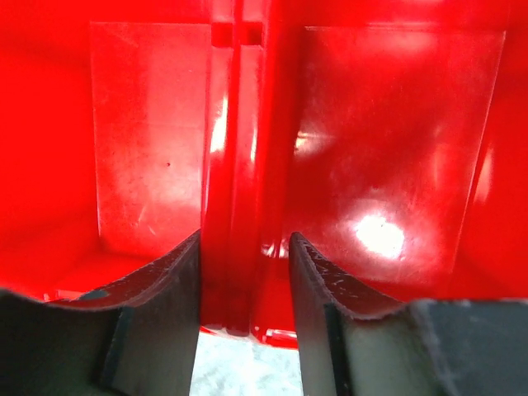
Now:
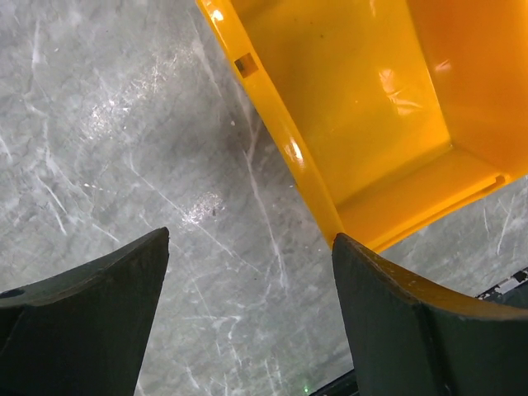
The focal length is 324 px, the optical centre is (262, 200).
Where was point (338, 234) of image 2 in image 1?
on the gripper
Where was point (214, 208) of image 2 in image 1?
out of view
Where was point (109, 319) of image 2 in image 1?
on the gripper
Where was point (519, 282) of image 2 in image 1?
out of view
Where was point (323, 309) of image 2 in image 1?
out of view
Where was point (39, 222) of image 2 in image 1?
out of view
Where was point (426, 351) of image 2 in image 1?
on the gripper
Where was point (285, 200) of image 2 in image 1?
out of view
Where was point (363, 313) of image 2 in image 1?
on the gripper
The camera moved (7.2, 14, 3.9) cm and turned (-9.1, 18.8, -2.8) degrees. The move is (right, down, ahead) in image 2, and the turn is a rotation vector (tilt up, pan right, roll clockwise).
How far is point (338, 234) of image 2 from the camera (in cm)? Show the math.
In image 1: it moves with the camera, so can't triangulate
Estimated depth ≈ 14.1 cm
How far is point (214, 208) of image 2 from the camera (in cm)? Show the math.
In image 1: out of view, so can't triangulate
Estimated depth ≈ 22.2 cm
